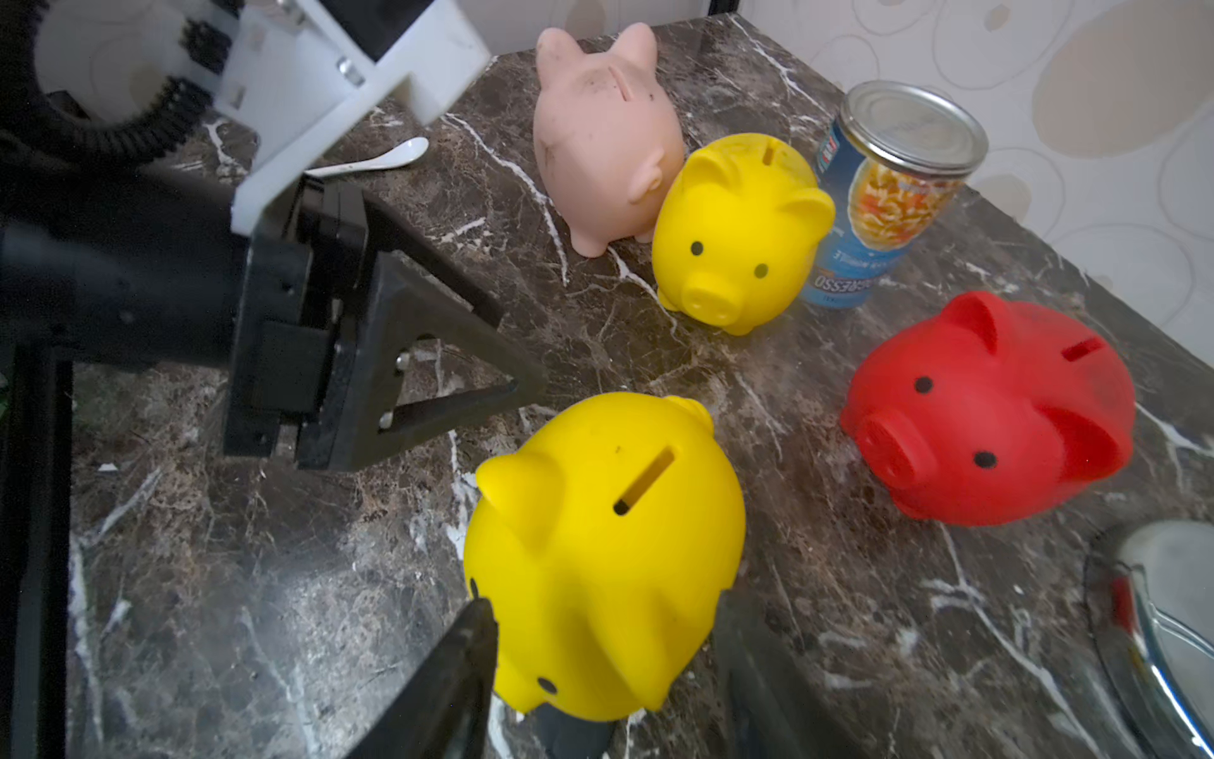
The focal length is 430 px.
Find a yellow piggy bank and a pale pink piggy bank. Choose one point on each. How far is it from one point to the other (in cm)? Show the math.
Yellow piggy bank: at (609, 520), depth ≈ 12.9 cm
Pale pink piggy bank: at (609, 138), depth ≈ 25.7 cm
Offset in the image plane ≈ 17.5 cm
Depth offset = 25.7 - 12.9 = 12.8 cm
Distance = sqrt(offset in the image plane^2 + depth offset^2) = sqrt(17.5^2 + 12.8^2) = 21.7 cm
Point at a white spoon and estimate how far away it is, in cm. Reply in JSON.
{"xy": [411, 148], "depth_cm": 35.5}
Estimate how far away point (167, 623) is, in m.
0.194
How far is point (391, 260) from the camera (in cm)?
12.7
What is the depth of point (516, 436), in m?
0.252
